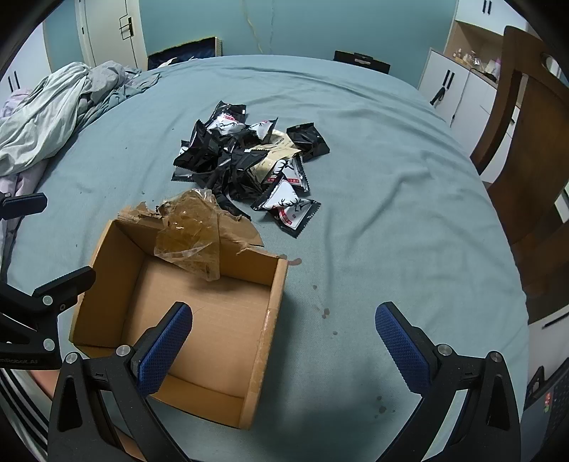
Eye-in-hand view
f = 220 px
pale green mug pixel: no pale green mug in view
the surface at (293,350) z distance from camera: 0.19 m
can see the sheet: yes
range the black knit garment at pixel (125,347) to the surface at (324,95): not in view
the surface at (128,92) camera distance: 0.48 m
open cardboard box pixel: (220,332)
